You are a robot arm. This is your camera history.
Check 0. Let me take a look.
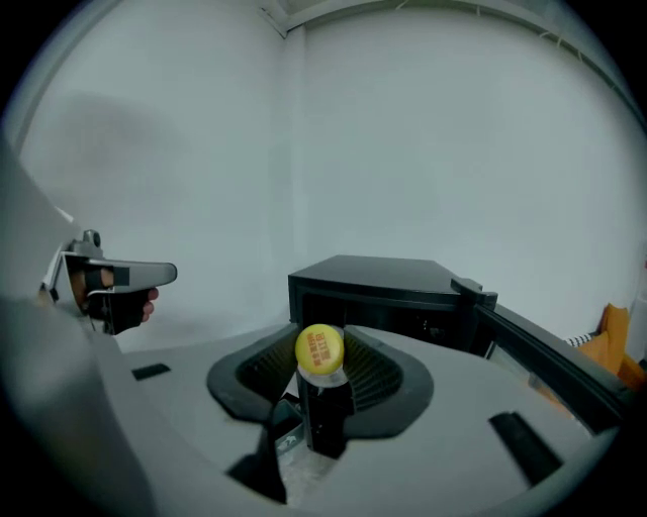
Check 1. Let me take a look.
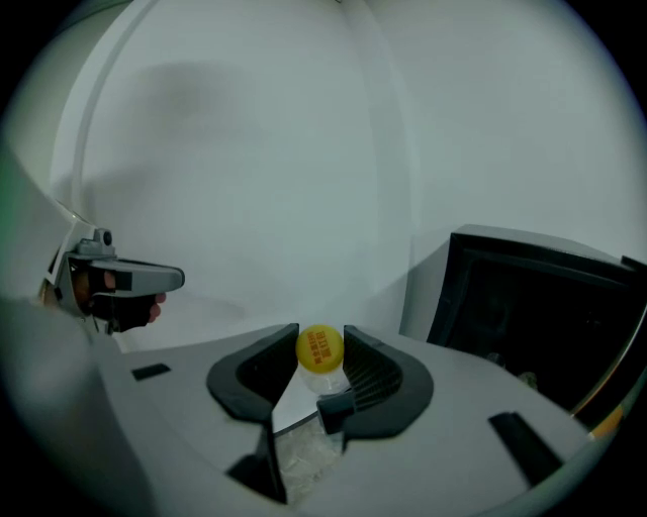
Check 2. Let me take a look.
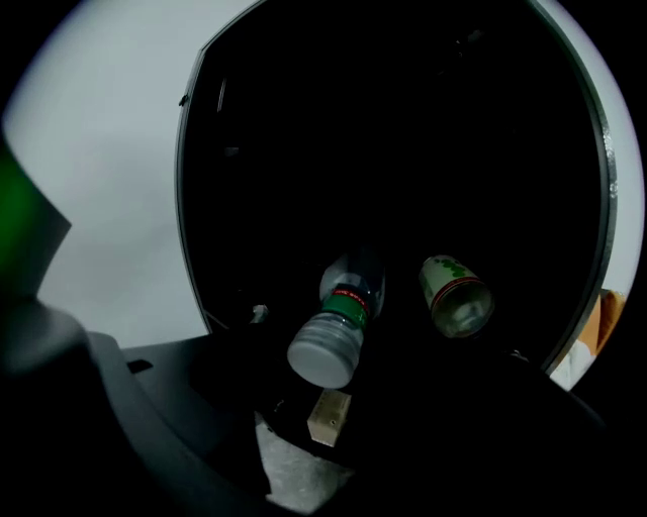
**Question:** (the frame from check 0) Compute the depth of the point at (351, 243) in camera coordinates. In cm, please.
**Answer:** 60.8

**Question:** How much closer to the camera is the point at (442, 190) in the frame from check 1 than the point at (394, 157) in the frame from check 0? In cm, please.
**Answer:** 6.6

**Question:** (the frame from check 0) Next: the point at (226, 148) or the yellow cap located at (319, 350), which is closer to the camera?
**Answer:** yellow cap located at (319, 350)

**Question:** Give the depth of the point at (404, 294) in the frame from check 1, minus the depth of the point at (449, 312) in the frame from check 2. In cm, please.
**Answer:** 46.0

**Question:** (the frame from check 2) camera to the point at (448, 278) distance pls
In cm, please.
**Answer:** 12.3

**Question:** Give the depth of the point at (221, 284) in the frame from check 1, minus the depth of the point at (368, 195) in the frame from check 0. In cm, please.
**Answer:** -22.9

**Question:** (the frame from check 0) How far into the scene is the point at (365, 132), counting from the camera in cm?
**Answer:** 51.3

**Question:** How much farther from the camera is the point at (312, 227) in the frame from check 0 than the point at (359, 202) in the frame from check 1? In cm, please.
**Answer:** 13.0

